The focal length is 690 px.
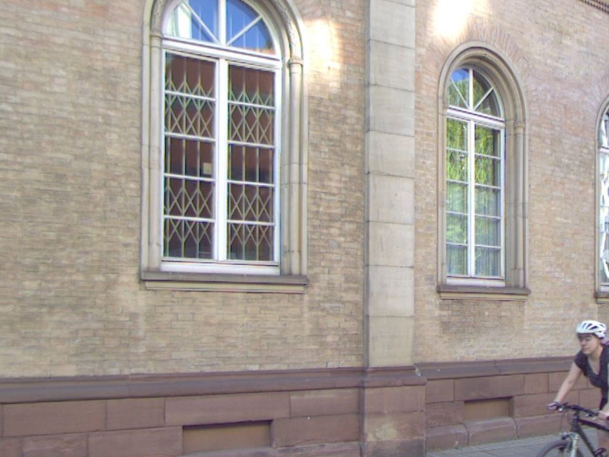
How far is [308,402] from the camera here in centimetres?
650

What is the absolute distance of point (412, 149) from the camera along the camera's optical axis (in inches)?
303

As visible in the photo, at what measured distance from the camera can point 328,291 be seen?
22.2ft

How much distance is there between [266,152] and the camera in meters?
7.13

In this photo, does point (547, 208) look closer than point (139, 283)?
No

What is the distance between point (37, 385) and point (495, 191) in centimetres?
576

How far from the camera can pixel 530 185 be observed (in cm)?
874

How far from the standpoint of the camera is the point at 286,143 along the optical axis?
6.78m

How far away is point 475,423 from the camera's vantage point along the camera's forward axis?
7697 millimetres

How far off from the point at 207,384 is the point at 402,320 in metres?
2.11

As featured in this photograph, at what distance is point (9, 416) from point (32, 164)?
6.37ft

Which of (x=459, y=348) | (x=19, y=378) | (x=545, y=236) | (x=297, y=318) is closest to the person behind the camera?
(x=19, y=378)

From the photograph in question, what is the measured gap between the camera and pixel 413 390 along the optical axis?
6.83 meters

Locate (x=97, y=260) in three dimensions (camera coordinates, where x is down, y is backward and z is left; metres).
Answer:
(0.28, -5.99, 1.72)

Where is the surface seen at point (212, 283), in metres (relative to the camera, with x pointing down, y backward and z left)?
(0.48, -6.33, 0.81)

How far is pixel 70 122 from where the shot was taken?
601cm

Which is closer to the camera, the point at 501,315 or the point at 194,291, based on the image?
the point at 194,291

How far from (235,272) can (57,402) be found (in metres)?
1.81

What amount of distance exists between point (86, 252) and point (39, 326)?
684 mm

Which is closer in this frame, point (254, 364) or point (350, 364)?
point (254, 364)

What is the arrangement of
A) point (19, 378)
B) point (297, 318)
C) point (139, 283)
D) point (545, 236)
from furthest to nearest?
point (545, 236) → point (297, 318) → point (139, 283) → point (19, 378)

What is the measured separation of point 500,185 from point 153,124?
14.8 ft

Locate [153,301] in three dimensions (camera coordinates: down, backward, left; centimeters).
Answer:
(62, -611, 130)
